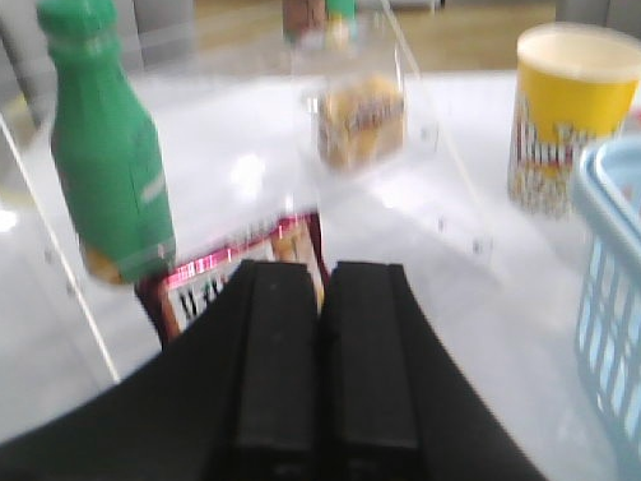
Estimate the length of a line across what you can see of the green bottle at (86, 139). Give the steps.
Real span ≈ 6.2 cm
Edges: (51, 149), (152, 122)
Apparent span = √((152 − 51)² + (149 − 122)²) = 105 px
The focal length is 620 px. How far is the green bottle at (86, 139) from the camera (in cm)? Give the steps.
Distance = focal length × real span ÷ apparent span = 620 × 6.2 ÷ 105 = 36.6 cm
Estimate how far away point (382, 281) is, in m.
0.106
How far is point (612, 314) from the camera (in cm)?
41.8
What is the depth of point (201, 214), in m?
0.679
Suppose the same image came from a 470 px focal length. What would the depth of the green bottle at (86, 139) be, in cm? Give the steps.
Distance = focal length × real span ÷ apparent span = 470 × 6.2 ÷ 105 = 27.8 cm
